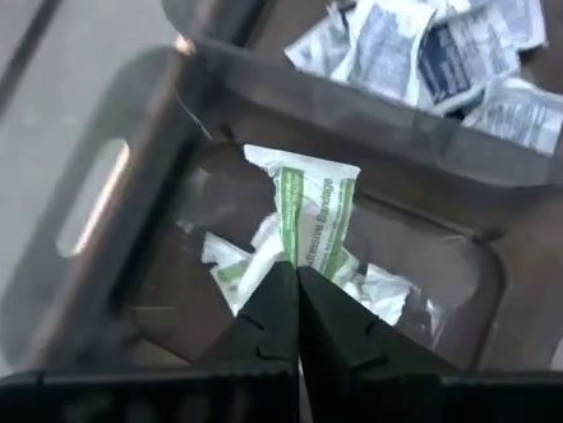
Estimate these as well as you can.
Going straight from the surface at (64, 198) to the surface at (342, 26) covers 15.5 centimeters.
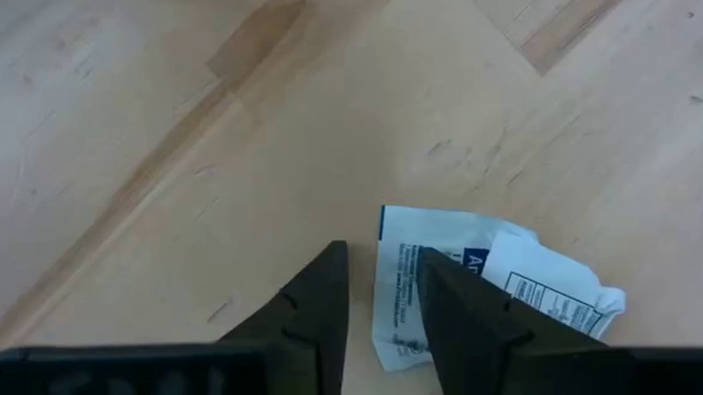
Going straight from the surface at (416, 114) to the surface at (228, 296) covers 6.0 centimeters.
